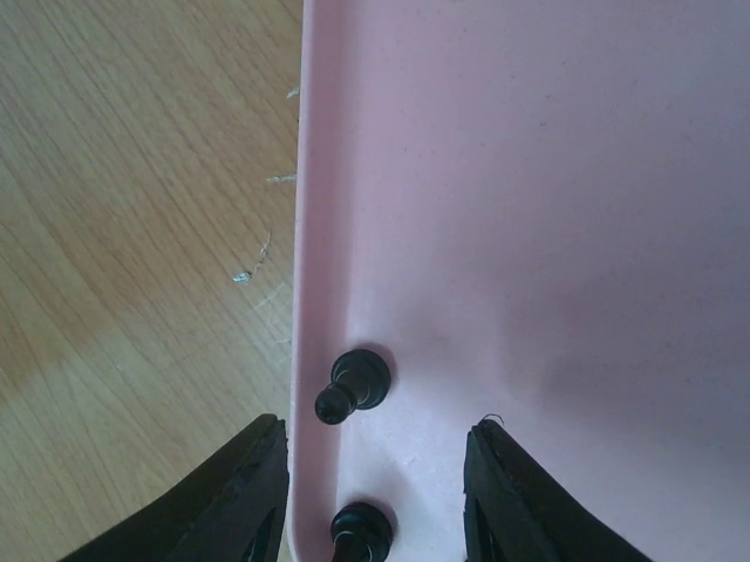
Does pointing the jaws straight at the pink tray at [524, 184] require an upward or a downward shift in the gripper camera image? Reply in plain English.
Up from the camera's view.
How would the gripper need to translate, in its own coordinates, for its tips to touch the black pawn at [360, 375]? Reply in plain English.
About 0.005 m to the left, 0.000 m up and 0.022 m forward.
For the next grasp on the pink tray at [524, 184], shift left or shift right? Reply in plain English.
The answer is right.
